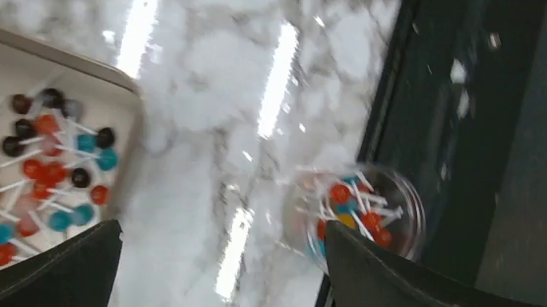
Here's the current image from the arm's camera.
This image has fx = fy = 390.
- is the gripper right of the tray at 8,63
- Yes
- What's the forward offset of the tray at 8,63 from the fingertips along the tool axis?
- 14.7 centimetres
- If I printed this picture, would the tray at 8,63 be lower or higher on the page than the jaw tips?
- Higher
